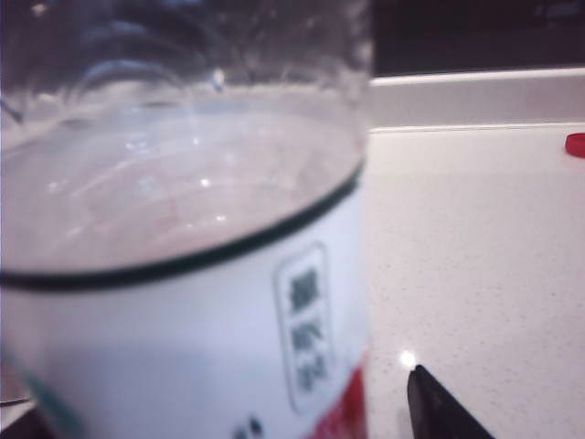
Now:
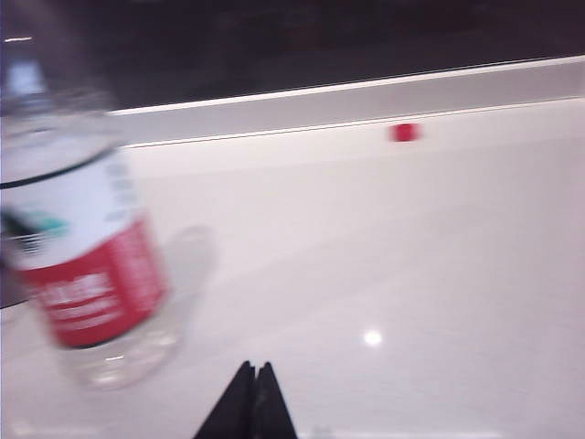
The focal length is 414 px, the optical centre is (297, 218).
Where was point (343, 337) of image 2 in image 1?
out of view
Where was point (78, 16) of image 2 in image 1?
out of view
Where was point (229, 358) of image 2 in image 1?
out of view
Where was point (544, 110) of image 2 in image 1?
out of view
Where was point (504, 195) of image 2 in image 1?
out of view
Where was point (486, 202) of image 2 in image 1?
out of view
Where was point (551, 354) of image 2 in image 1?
out of view
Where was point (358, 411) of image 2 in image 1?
out of view
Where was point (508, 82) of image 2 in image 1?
out of view
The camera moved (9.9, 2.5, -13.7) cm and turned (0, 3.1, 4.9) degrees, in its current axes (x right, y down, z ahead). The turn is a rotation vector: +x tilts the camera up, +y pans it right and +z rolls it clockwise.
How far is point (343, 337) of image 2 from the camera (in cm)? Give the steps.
Same point in image 1: out of view, so can't triangulate
Depth by eye ≈ 24.4 cm
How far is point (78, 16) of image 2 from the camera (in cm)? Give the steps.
Same point in image 1: out of view, so can't triangulate
Depth by eye ≈ 58.5 cm
